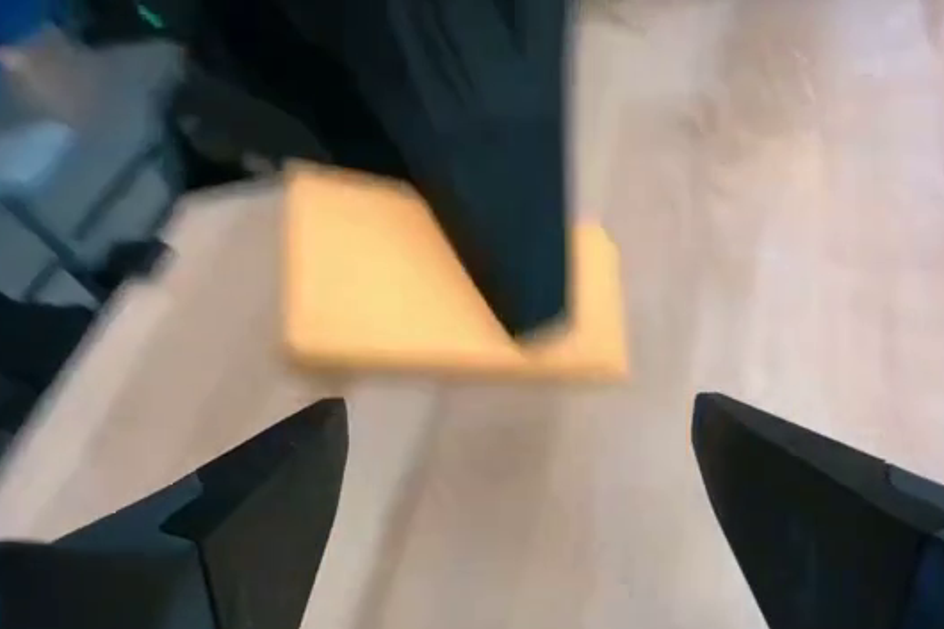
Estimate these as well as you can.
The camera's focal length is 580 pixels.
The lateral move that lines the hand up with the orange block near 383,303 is 22 millimetres to the left.
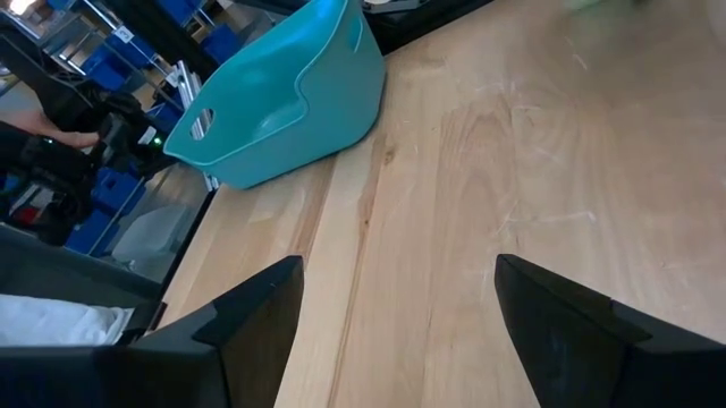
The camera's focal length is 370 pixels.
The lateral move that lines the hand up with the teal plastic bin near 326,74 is 37 millimetres to the left.
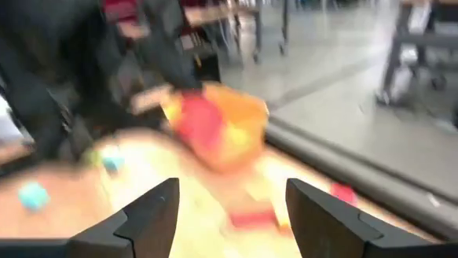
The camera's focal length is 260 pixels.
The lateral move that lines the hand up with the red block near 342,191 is 180 millimetres to the right.
